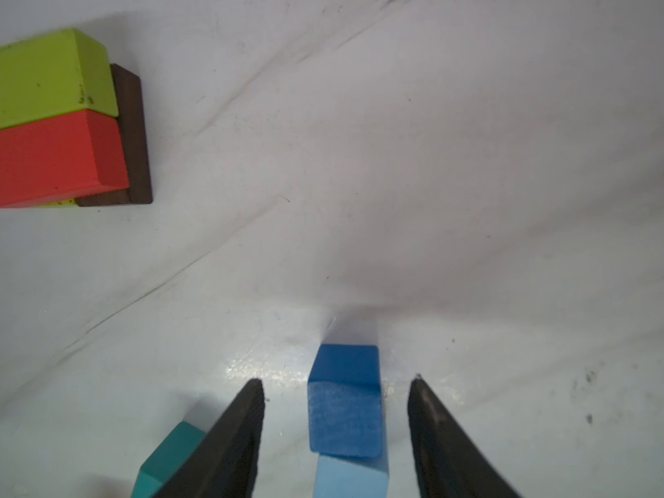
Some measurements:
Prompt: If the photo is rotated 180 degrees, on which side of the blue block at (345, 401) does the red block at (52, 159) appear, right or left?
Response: right

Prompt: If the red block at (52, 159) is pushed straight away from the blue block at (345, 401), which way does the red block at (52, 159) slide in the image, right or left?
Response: left

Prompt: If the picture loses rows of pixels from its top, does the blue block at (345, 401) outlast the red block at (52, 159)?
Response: yes

